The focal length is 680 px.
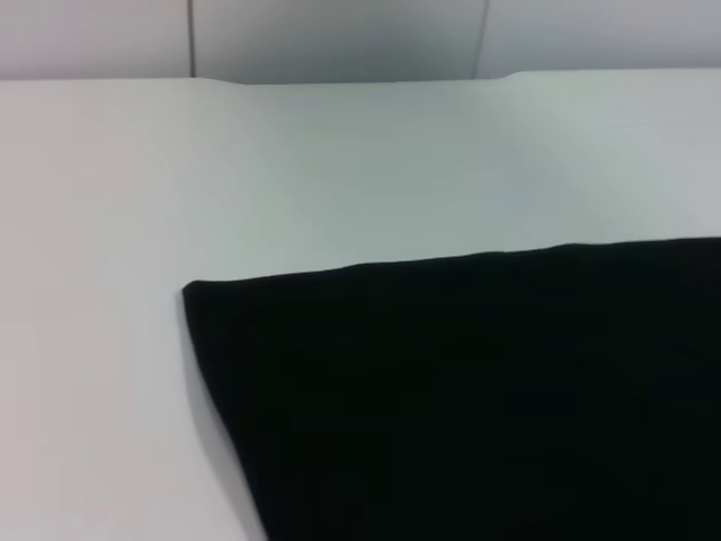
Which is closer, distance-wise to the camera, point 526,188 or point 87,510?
point 87,510

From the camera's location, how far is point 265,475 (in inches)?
12.45

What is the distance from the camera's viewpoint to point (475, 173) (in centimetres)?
58.6

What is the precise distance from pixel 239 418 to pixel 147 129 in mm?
365

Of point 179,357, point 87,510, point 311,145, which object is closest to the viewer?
point 87,510

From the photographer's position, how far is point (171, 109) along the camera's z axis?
25.78 inches

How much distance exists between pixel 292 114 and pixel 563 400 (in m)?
0.41

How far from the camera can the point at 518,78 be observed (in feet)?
2.60

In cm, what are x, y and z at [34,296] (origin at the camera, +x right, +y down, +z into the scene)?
(-18.9, 1.4, 41.1)

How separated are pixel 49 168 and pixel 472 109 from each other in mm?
404

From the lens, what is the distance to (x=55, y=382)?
0.36 metres

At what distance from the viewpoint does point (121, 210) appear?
50.0cm

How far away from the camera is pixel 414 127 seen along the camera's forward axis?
0.66m

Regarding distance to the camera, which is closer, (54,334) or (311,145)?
(54,334)

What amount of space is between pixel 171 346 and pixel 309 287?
96 millimetres

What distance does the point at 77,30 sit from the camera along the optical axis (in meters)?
0.66

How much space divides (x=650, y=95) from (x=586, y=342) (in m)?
0.48

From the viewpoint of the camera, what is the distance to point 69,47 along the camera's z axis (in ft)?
2.19

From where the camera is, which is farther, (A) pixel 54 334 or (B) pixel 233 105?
(B) pixel 233 105

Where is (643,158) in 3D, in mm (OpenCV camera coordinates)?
(266, -106, 633)

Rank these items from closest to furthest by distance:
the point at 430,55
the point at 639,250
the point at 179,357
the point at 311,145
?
the point at 179,357, the point at 639,250, the point at 311,145, the point at 430,55

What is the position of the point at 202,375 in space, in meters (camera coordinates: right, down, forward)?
(-0.080, 0.054, 0.366)

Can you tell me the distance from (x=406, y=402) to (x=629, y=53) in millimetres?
703
